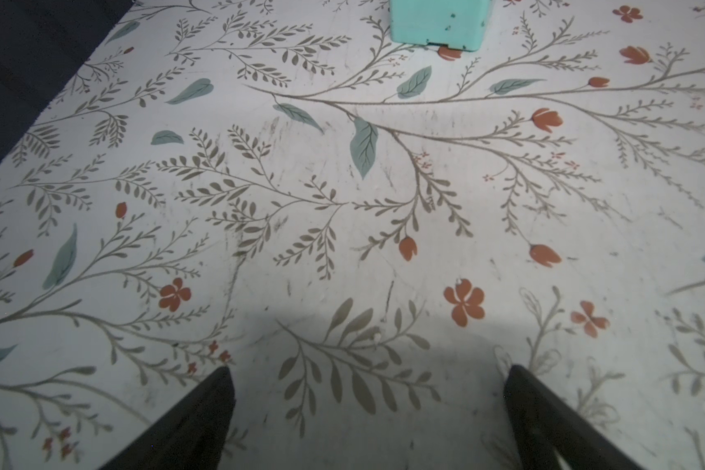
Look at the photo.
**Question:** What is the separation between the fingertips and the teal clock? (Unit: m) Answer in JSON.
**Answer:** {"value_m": 0.187}

